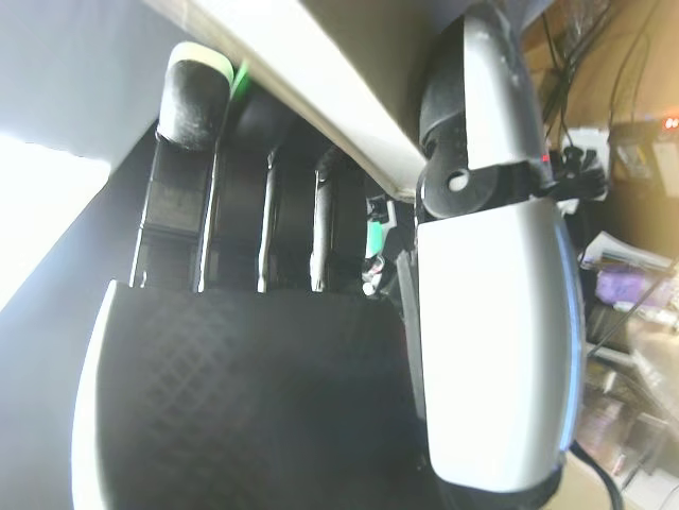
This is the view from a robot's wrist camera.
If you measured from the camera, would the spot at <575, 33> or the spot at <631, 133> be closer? the spot at <631, 133>
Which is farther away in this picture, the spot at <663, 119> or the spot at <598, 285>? the spot at <598, 285>
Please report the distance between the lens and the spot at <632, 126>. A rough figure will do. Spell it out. twenty-four inches
